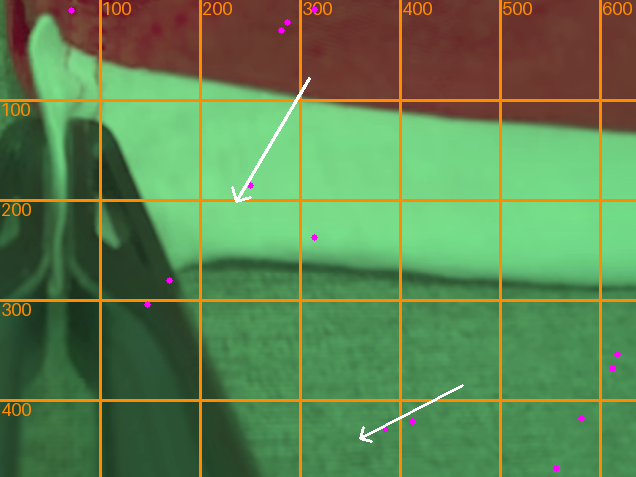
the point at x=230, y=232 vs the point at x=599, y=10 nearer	the point at x=230, y=232
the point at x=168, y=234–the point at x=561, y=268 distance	6 centimetres
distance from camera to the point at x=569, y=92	14 centimetres
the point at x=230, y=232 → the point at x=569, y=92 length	6 centimetres
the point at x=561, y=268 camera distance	13 centimetres
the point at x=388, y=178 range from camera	12 centimetres
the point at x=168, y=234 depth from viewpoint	11 centimetres
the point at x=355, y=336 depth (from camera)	11 centimetres
